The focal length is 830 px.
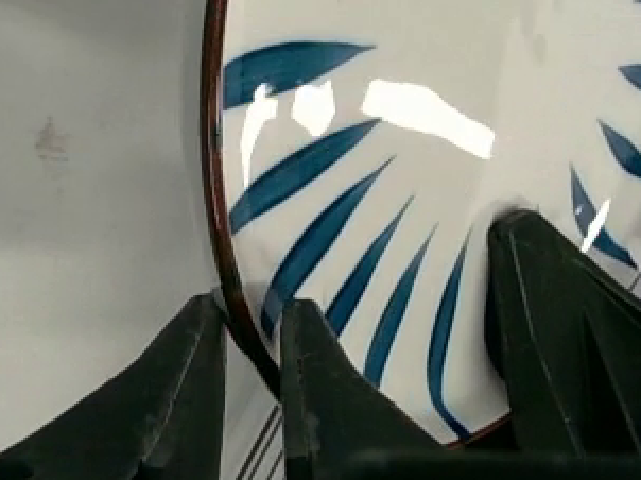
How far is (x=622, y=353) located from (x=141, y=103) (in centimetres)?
19.7

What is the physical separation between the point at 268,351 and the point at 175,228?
23.6 cm

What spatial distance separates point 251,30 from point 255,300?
4.6cm

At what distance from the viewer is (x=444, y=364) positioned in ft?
0.65

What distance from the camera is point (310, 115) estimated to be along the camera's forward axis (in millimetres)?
139

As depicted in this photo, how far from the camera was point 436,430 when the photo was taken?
0.663 ft

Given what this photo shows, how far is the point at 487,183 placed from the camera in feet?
0.61

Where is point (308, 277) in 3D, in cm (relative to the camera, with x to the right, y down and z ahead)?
(-0.2, 0.7, 15.3)

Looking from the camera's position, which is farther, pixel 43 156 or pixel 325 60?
pixel 43 156

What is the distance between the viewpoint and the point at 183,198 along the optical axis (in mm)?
371

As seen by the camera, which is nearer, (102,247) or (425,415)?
(425,415)

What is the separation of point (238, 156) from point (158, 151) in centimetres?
22.0

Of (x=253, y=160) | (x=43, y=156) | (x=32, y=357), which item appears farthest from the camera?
(x=32, y=357)

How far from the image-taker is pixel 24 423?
1.057ft

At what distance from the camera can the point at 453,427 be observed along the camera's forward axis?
8.18 inches

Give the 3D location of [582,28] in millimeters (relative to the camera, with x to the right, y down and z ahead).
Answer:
(59, -48, 189)

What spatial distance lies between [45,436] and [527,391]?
147 millimetres

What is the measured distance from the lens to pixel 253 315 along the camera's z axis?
0.468ft

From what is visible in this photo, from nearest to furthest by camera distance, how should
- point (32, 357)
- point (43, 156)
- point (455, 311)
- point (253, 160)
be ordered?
point (253, 160), point (455, 311), point (43, 156), point (32, 357)

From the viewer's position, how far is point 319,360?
0.11 metres

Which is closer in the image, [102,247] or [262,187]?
[262,187]

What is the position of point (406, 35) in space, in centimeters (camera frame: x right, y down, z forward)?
(1.5, -3.7, 14.9)

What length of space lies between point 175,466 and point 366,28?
0.283ft
